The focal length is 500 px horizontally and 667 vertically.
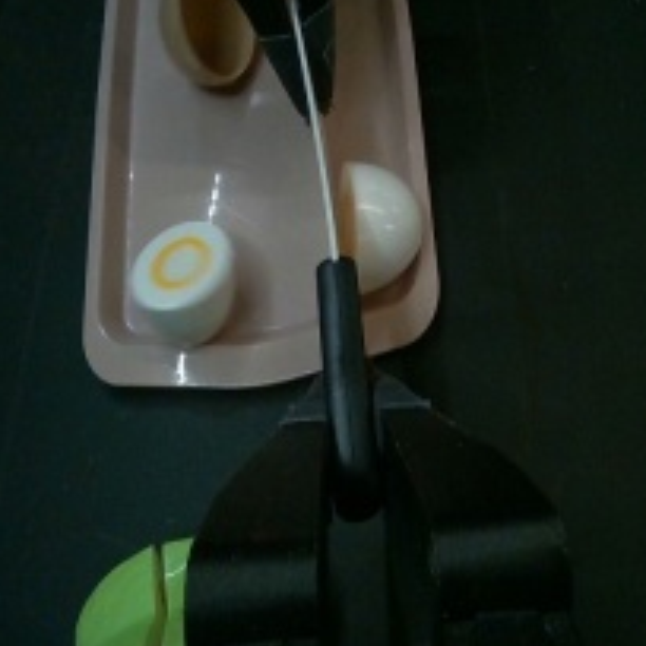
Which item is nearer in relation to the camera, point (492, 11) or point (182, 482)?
point (182, 482)

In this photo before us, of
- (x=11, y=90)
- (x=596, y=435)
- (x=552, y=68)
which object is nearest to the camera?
(x=596, y=435)

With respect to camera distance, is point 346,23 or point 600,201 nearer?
point 600,201

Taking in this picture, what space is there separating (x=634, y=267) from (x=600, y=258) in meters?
0.013

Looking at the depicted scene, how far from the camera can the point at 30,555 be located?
0.192 metres

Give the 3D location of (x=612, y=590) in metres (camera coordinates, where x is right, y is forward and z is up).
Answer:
(0.094, 0.157, -0.065)

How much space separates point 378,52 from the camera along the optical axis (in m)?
0.231

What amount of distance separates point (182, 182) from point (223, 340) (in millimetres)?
66

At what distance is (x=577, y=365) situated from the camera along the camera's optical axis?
0.587ft

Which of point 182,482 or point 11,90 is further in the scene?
point 11,90

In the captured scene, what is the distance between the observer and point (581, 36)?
22.0 cm

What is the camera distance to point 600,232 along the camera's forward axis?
192 millimetres

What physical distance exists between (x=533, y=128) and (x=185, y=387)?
16.8 cm

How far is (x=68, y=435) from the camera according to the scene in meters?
0.203

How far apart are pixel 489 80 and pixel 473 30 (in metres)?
0.024

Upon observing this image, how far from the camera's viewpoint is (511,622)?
0.070 metres

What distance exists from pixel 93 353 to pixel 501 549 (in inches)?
6.99

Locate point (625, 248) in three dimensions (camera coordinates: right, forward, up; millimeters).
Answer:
(118, 188, 22)

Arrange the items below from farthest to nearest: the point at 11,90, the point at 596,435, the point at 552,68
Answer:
the point at 11,90 > the point at 552,68 > the point at 596,435

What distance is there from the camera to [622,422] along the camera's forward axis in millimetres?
171

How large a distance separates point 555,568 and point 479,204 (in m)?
0.151

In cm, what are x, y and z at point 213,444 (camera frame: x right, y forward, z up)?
(-4.2, 19.3, -3.5)

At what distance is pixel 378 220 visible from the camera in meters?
0.172
